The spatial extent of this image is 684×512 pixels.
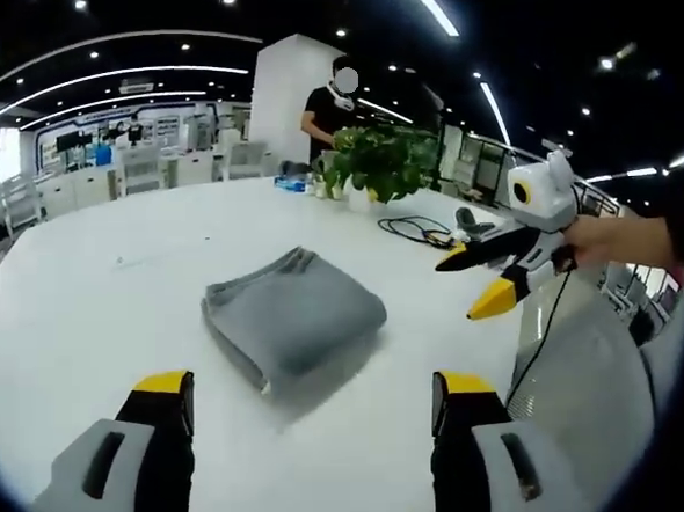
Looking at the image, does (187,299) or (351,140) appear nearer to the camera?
(187,299)

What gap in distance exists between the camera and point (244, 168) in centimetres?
256.9

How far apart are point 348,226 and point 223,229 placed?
329 millimetres

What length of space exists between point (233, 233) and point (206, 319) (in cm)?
28.4

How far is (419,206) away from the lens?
1091 millimetres

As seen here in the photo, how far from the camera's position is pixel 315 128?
4.861 ft

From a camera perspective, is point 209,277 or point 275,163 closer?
point 209,277

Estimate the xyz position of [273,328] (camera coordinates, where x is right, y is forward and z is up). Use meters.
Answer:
(-0.067, 0.228, -0.071)

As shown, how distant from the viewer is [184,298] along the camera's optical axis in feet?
0.978

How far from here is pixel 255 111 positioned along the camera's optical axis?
3.268 metres

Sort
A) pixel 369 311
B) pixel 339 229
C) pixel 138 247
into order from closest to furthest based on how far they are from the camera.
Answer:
pixel 369 311 → pixel 138 247 → pixel 339 229

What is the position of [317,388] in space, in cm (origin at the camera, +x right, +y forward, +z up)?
(-2.3, 22.2, -13.3)

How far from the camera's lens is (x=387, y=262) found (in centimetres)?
51.1

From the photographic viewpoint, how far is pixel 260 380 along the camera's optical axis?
0.215 metres

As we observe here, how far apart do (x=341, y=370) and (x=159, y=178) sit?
8.862 feet

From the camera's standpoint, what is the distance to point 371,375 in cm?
24.9

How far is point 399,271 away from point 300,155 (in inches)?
117.80

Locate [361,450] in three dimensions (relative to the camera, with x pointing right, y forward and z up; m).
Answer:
(0.021, 0.167, -0.170)

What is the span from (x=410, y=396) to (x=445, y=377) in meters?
0.171

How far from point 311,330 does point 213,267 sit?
250 mm

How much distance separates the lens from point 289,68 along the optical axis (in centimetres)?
268.8

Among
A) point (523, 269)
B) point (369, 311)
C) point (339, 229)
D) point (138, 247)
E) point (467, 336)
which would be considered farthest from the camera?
point (339, 229)

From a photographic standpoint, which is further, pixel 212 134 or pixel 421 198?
pixel 212 134
